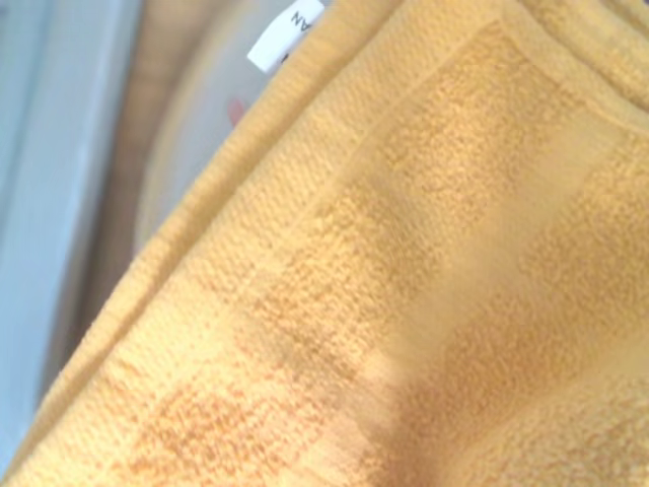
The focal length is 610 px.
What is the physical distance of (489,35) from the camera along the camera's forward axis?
0.583 ft

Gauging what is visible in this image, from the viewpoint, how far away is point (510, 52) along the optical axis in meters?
0.178

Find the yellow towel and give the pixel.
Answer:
(406, 273)

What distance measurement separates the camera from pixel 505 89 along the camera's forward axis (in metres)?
0.179
